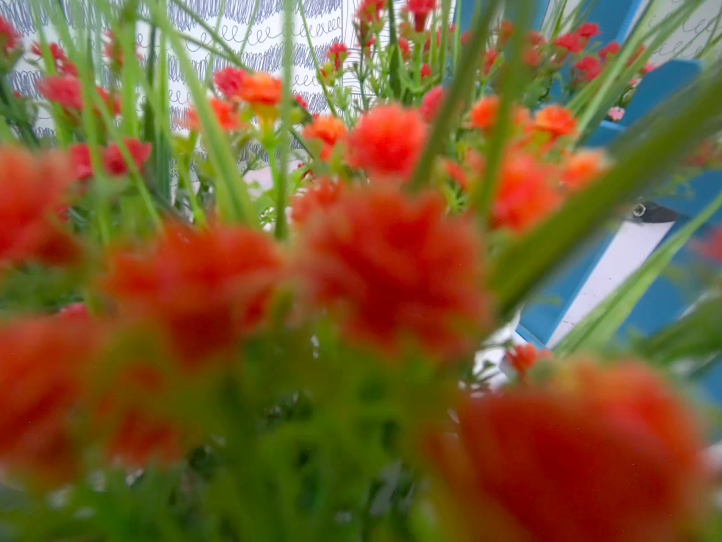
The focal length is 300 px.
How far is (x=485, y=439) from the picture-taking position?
0.048 meters

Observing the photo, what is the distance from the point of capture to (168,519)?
5.4cm

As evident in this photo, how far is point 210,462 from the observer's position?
0.052 meters

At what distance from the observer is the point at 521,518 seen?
0.143 ft

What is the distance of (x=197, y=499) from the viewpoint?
54 mm

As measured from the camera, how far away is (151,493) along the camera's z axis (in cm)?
5.1

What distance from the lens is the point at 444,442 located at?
49 mm

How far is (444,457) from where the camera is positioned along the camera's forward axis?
0.048 meters

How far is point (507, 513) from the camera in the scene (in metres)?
0.044
